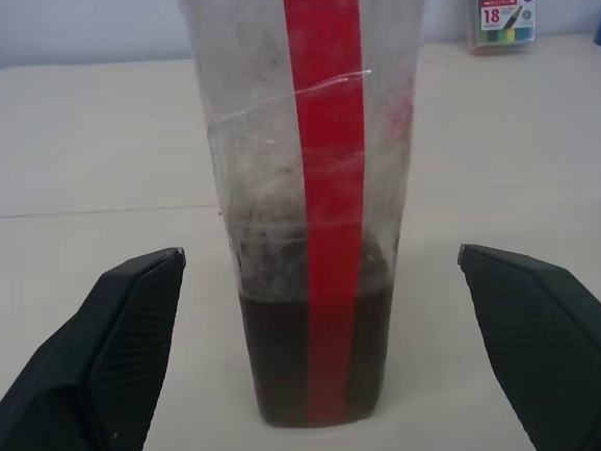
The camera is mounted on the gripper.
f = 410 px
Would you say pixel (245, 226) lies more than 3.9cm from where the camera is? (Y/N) Y
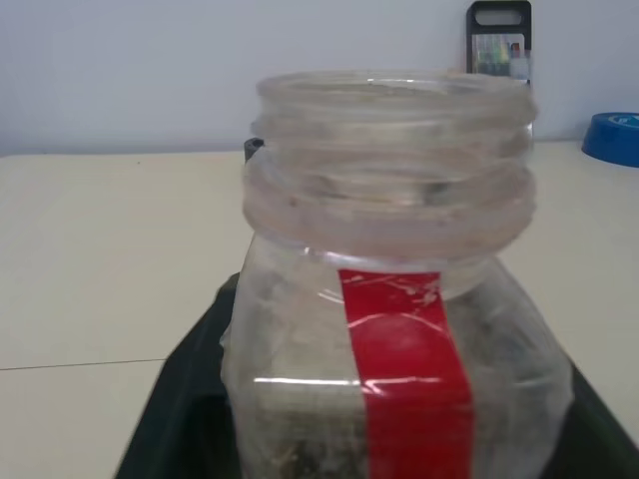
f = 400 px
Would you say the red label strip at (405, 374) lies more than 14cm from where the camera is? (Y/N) N
